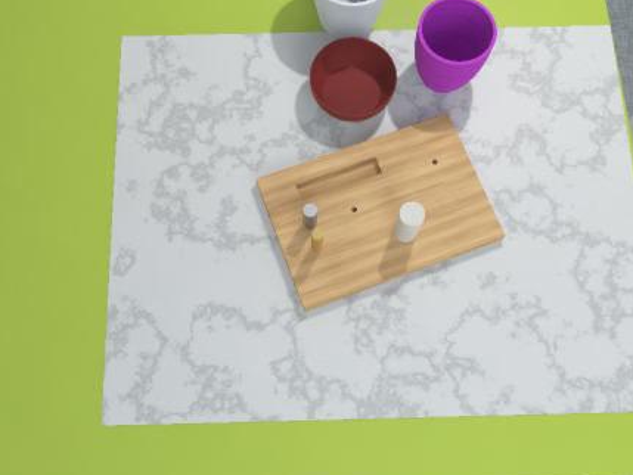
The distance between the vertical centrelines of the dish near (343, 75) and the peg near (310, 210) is 137 millimetres.
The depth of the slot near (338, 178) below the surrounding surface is 7 millimetres.
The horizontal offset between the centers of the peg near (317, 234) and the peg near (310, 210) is 23 millimetres.
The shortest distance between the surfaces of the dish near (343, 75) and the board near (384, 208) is 18 millimetres.
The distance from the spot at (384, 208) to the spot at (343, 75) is 140 millimetres.
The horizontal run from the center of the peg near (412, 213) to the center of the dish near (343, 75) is 146 millimetres.
